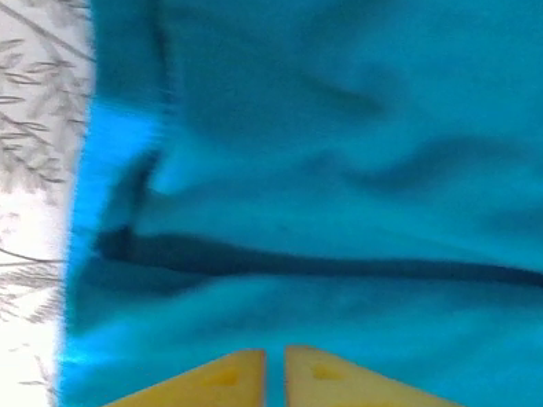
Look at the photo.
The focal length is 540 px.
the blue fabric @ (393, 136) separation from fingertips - 2.9 inches.
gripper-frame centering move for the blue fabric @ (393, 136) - Right 1.2 inches / up 0.8 inches.
